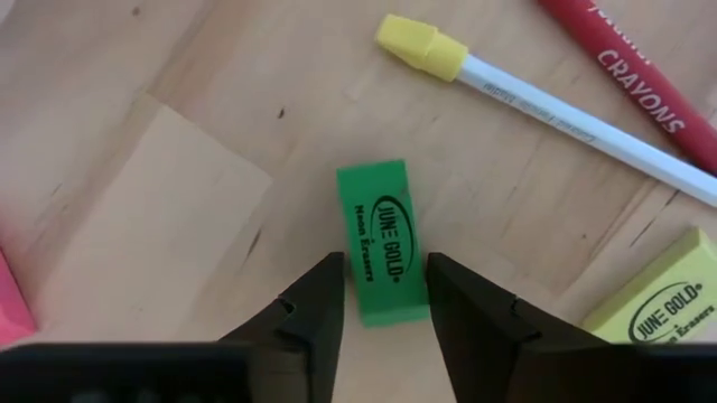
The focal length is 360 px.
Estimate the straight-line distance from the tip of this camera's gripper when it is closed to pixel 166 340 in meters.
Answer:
0.072

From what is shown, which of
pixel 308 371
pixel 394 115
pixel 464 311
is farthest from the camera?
pixel 394 115

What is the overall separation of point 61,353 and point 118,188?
8.6 centimetres

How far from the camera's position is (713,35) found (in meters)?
0.104

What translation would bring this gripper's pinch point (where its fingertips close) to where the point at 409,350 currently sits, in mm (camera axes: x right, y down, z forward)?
(6, 26, 1)

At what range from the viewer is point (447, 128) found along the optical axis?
106 millimetres

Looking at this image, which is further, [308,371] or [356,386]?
[356,386]

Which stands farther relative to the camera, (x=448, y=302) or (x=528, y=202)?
(x=528, y=202)

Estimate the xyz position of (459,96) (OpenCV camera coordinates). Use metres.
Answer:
(0.031, -0.031, 0.105)

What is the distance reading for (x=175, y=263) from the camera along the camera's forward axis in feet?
0.355

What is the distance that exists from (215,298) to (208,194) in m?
0.031

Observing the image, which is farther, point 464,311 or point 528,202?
point 528,202

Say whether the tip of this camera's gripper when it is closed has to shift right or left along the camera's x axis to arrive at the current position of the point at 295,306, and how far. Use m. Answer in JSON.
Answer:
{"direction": "left", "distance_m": 0.022}

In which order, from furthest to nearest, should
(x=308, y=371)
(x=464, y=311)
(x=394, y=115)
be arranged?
(x=394, y=115) → (x=464, y=311) → (x=308, y=371)

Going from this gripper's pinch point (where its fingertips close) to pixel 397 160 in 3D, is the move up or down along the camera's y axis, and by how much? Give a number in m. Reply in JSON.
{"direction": "up", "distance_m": 0.031}

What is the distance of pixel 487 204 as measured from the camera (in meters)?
0.107

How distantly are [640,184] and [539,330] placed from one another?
0.075 metres

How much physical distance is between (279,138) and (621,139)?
0.097m

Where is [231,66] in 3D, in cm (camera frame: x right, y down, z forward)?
(-3.6, -4.0, 10.5)

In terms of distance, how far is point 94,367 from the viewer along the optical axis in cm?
3.5

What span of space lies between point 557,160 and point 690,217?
4.4 cm

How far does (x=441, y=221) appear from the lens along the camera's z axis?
0.353 feet

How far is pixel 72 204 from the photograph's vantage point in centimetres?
10.7

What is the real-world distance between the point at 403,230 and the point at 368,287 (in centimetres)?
1.9

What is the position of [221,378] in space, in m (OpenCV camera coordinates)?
(-0.013, 0.017, 0.035)

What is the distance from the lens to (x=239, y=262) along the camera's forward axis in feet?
0.355

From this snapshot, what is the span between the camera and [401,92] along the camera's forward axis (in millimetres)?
105
